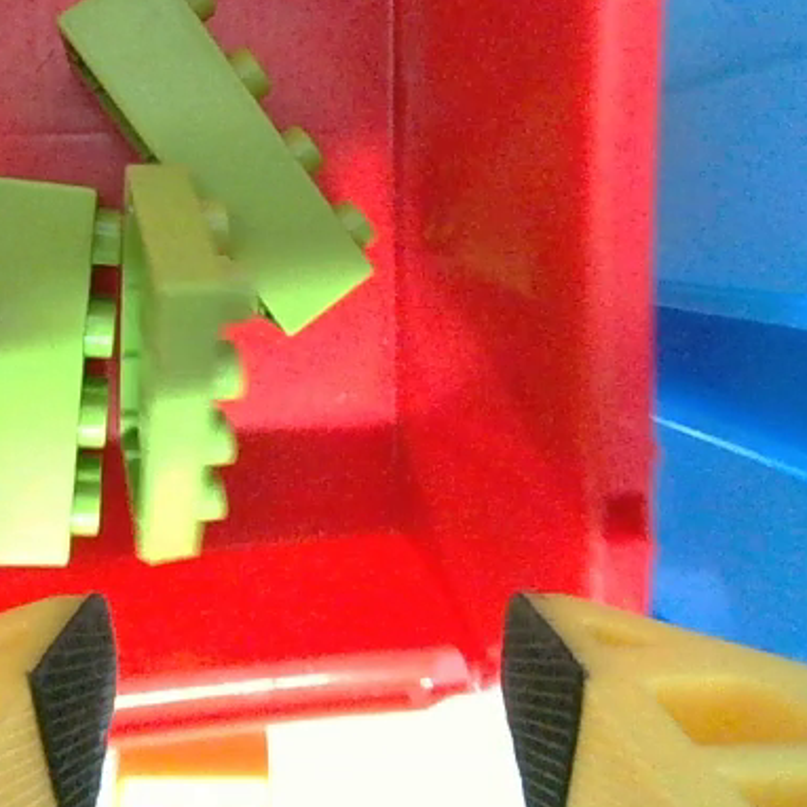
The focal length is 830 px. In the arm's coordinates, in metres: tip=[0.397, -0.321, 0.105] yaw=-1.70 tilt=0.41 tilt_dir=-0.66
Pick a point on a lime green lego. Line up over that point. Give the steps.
Lime green lego: pixel (184, 290)
Spot straight below the gripper: (221, 458)
Gap right in the picture ≈ -0.011 m
Gap up in the picture ≈ 0.039 m
Picture right, in the arm's axes = (cos(yaw), sin(yaw)) = (cos(-1.70), sin(-1.70)) = (-0.129, -0.992)
Picture up, in the arm's axes = (-sin(yaw), cos(yaw)) = (0.992, -0.129)
Move = gap right · picture right + gap up · picture up = -0.011 · (-0.129, -0.992) + 0.039 · (0.992, -0.129) = (0.040, 0.006) m
Goal = tip + move = (0.397, -0.321) + (0.040, 0.006) = (0.437, -0.315) m
Distance to move = √(0.040² + 0.006²) = 0.040 m
Lined up before moving (within 0.02 m)? 0.040 ≥ 0.02, so no
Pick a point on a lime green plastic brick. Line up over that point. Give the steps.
Lime green plastic brick: pixel (142, 47)
Spot straight below the gripper: (221, 458)
Gap right in the picture ≈ -0.015 m
Gap up in the picture ≈ 0.076 m
Picture right, in the arm's axes = (cos(yaw), sin(yaw)) = (cos(-1.70), sin(-1.70)) = (-0.129, -0.992)
Picture up, in the arm's axes = (-sin(yaw), cos(yaw)) = (0.992, -0.129)
Move = gap right · picture right + gap up · picture up = -0.015 · (-0.129, -0.992) + 0.076 · (0.992, -0.129) = (0.077, 0.005) m
Goal = tip + move = (0.397, -0.321) + (0.077, 0.005) = (0.474, -0.316) m
Distance to move = √(0.077² + 0.005²) = 0.077 m
Lined up before moving (within 0.02 m)? 0.077 ≥ 0.02, so no
